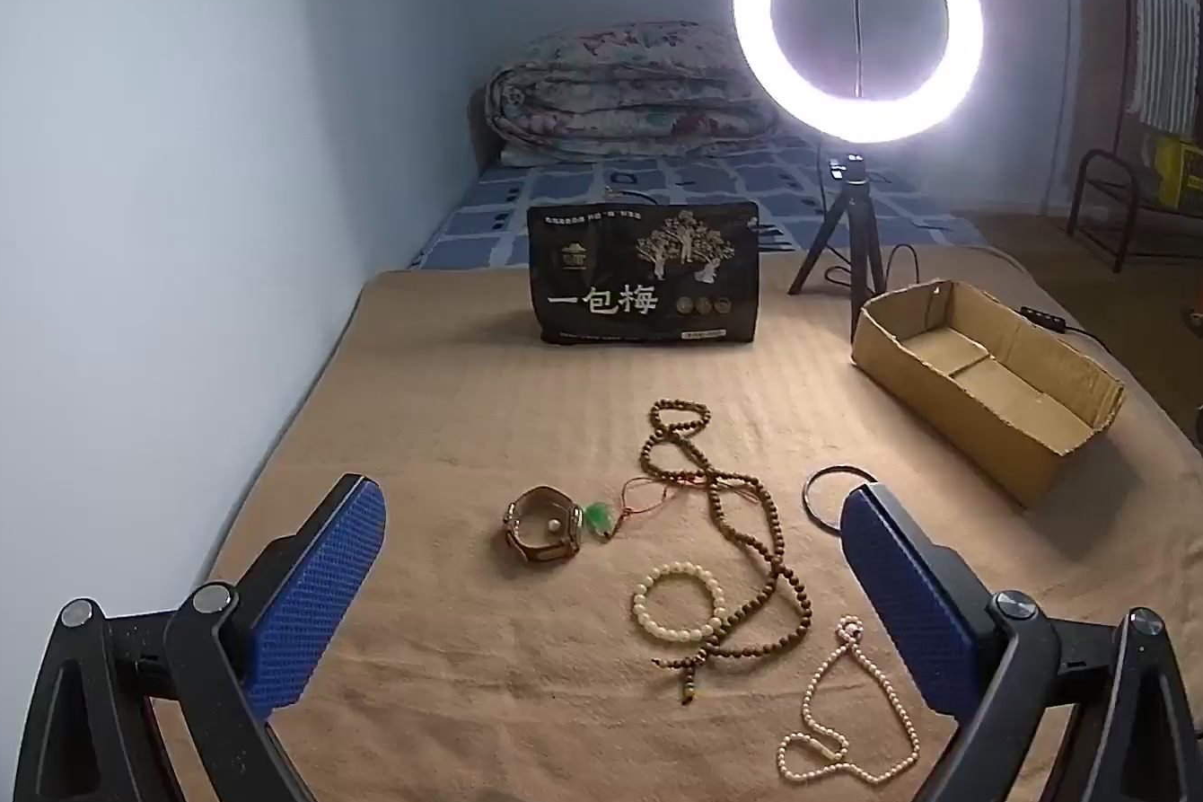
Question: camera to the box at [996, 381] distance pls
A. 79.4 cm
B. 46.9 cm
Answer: B

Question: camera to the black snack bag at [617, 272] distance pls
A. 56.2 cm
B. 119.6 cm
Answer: A

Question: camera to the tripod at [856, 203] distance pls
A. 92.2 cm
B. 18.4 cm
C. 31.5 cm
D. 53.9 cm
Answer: D

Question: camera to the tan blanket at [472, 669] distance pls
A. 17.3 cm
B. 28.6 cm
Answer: B

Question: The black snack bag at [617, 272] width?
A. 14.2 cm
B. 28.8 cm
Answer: A

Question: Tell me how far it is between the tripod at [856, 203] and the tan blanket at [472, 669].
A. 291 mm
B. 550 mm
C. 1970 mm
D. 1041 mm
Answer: B

